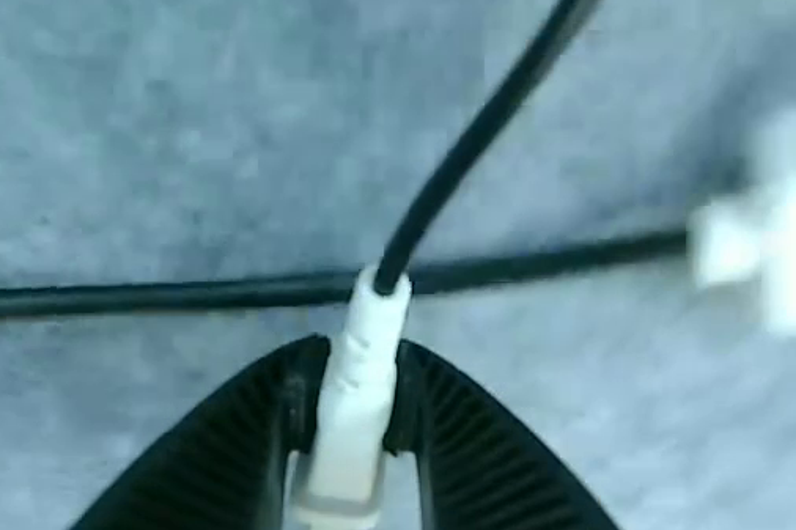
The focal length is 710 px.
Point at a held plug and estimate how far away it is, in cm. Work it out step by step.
Location: (346, 408)
Opposite edges: (319, 404), (390, 416)
Size in the image = √((390 − 319)² + (416 − 404)²) = 72 px
True size ≈ 1.2 cm
Depth = focal length × true size ÷ size in the image = 710 × 1.2 ÷ 72 = 11.8 cm
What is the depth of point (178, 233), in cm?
11.9
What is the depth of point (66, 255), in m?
0.122
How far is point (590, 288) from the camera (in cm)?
12.4
